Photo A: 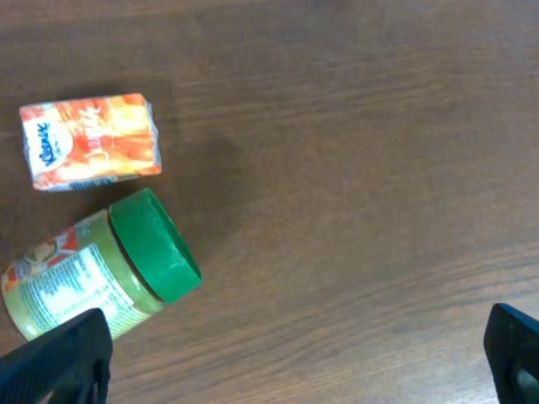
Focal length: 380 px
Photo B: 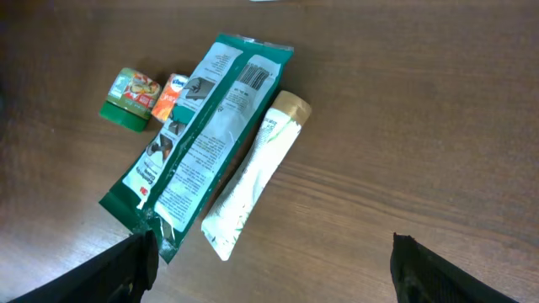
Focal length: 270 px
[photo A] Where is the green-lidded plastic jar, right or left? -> Left
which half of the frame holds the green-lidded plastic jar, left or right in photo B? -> Left
